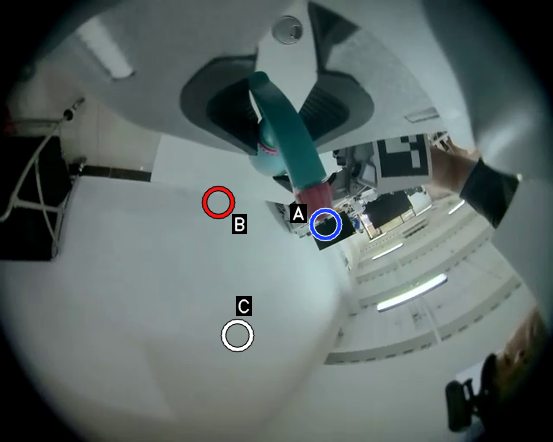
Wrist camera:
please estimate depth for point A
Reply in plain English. 185 centimetres.
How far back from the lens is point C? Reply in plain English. The depth is 79 centimetres.
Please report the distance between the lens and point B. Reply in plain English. Roughly 135 centimetres.
